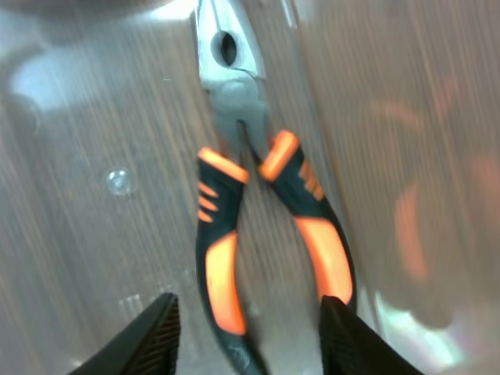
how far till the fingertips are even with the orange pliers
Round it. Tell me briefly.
Looks like 2 inches.

